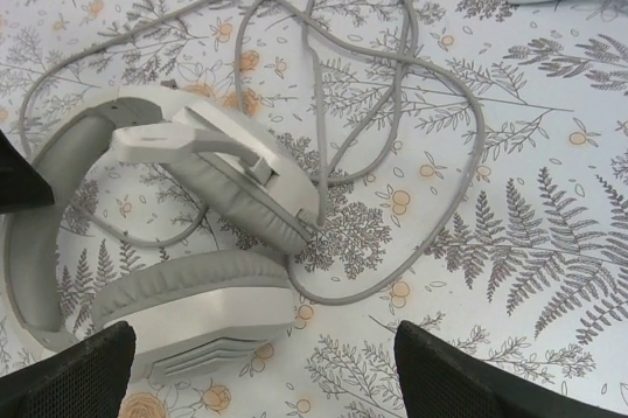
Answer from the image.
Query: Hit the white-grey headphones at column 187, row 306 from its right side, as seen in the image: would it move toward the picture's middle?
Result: No
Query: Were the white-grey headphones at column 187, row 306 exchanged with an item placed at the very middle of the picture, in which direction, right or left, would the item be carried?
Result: Left
